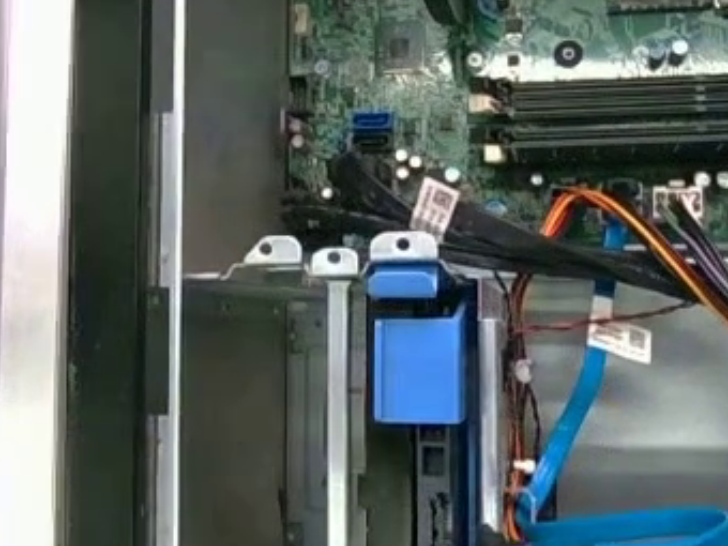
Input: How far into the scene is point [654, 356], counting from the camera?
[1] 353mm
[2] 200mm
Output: [1] 353mm
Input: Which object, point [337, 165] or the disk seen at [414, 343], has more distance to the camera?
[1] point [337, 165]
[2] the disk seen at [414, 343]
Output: [1] point [337, 165]
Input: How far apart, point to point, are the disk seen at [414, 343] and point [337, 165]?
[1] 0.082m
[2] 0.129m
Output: [2] 0.129m
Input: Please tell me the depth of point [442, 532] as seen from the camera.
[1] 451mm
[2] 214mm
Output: [2] 214mm
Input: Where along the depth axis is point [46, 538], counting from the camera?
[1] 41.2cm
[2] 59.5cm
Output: [1] 41.2cm
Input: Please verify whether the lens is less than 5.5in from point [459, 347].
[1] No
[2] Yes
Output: [1] No
